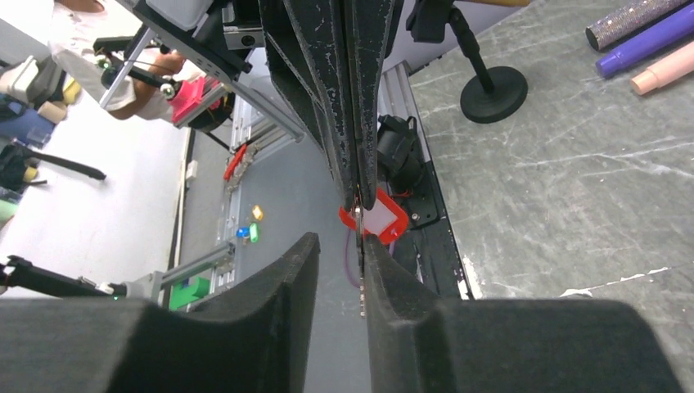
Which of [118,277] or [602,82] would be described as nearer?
[602,82]

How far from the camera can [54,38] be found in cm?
119.0

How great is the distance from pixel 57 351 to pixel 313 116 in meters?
0.135

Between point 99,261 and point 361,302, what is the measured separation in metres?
2.225

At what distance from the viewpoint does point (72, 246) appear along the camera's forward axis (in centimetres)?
205.6

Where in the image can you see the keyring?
[376,219]

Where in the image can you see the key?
(361, 282)

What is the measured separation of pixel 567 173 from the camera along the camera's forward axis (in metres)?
0.487

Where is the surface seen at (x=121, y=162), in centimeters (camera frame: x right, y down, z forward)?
(-167.6, -23.3, 254.5)

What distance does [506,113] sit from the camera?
1.889 ft

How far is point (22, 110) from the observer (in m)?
2.208

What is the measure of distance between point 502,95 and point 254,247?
23.28 inches

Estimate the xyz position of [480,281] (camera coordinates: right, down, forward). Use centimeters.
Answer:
(17.7, 12.0, 49.2)

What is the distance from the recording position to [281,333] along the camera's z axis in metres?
0.078

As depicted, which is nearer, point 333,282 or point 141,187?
point 333,282

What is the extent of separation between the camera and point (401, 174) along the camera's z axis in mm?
584

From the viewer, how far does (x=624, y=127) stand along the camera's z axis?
0.470 meters

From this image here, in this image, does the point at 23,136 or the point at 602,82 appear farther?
the point at 23,136

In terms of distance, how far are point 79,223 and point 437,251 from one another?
240.0 cm
